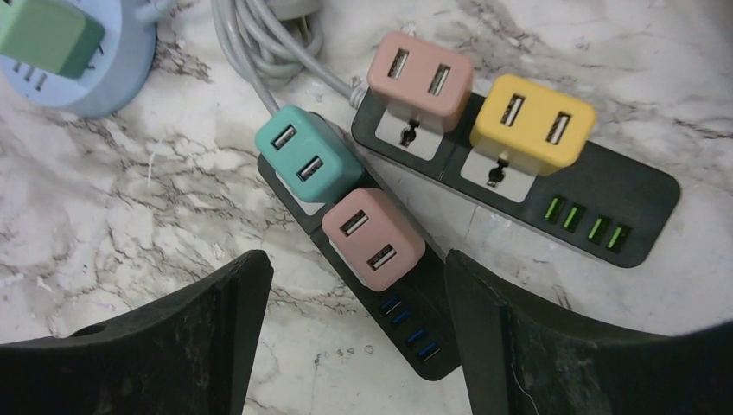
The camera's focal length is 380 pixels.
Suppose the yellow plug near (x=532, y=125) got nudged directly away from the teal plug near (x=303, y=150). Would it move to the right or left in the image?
Right
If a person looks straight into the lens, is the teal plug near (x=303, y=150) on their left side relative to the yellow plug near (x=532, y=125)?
No
